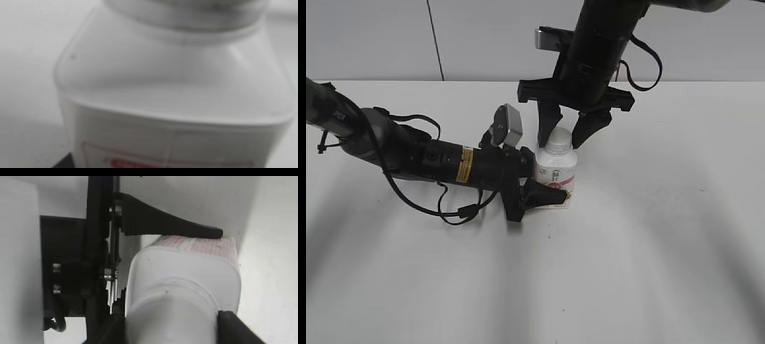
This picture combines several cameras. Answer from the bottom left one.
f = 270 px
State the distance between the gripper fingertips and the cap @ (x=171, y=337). 1.6 cm
